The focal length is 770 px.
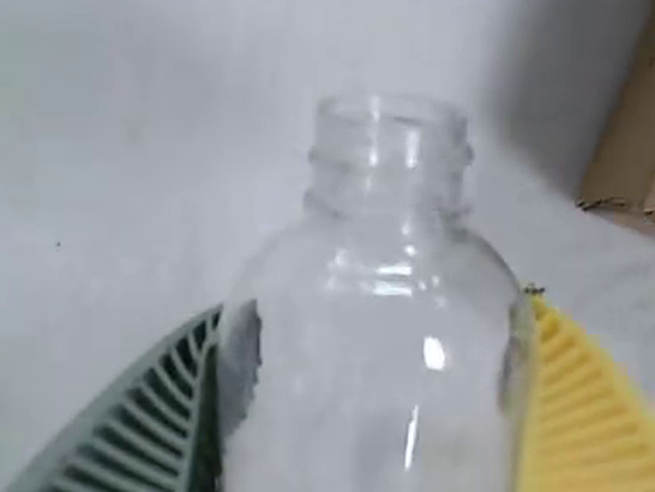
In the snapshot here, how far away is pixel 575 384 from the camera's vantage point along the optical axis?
0.108 meters

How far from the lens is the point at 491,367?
4.18 inches

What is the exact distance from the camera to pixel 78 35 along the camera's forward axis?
0.716 ft

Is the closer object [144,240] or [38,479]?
[38,479]

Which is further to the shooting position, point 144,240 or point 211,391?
point 144,240

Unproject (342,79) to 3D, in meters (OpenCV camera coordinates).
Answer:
(0.004, -0.047, 0.214)

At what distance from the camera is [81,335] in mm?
224

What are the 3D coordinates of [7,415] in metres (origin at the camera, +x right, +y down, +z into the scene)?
(-0.092, 0.048, 0.227)

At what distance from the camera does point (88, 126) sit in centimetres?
22.0

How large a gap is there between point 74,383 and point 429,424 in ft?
0.496

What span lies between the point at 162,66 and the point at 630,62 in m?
0.130

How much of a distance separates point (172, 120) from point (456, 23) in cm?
8.4

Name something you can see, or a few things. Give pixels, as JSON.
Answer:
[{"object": "uncapped clear bottle", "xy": [388, 163]}]

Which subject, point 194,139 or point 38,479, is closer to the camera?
point 38,479

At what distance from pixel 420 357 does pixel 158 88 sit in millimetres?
142

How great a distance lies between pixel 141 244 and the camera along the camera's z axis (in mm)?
222

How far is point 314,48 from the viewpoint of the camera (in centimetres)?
21.4

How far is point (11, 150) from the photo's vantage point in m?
0.222
